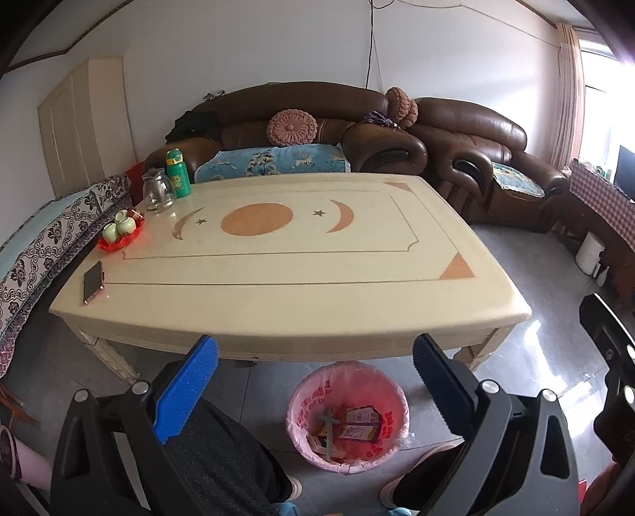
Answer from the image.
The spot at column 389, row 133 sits 1198 millimetres from the camera.
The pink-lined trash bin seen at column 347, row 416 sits 561 millimetres from the camera.
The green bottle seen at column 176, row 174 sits 798 millimetres from the camera.
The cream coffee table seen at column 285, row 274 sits 487 millimetres from the camera.
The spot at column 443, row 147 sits 1236 millimetres from the camera.
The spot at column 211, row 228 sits 648 millimetres from the camera.
